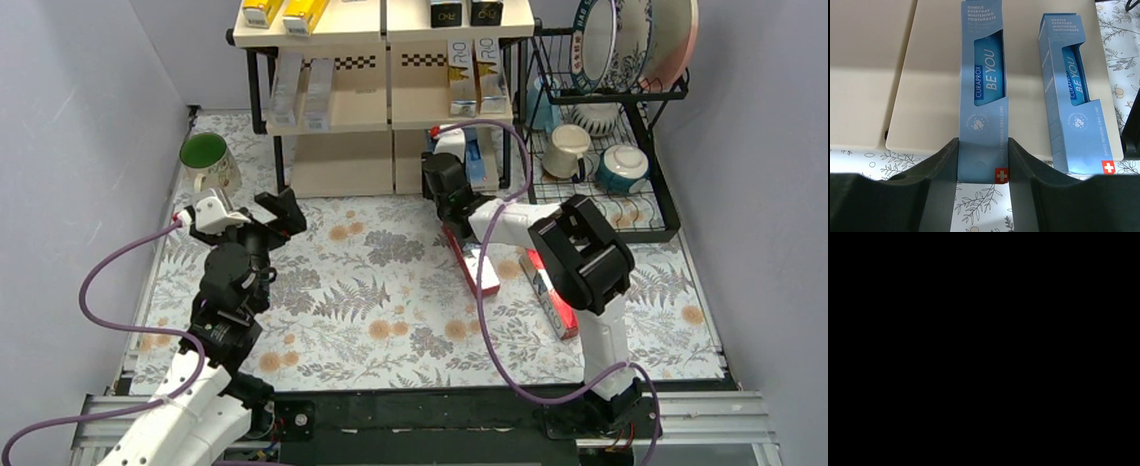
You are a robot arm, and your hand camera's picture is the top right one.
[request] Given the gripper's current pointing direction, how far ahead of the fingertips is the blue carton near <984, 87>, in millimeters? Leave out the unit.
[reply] 30
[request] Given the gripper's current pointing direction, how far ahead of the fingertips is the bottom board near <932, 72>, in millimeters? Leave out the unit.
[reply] 91
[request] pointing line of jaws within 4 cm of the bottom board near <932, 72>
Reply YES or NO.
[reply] NO.
